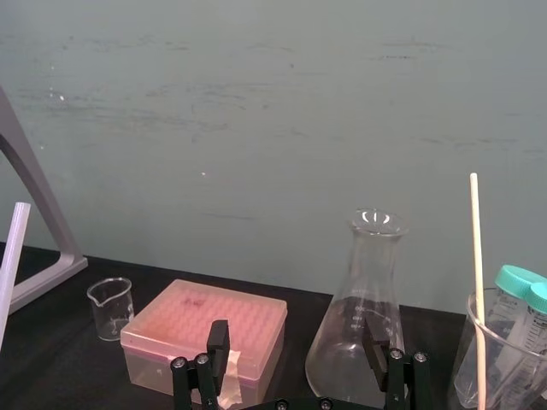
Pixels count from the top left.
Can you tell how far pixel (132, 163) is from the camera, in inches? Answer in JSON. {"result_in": 27.9}
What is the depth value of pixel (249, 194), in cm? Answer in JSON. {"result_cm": 67.0}
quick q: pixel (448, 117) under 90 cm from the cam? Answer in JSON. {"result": true}
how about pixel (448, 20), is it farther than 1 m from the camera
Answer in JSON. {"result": false}
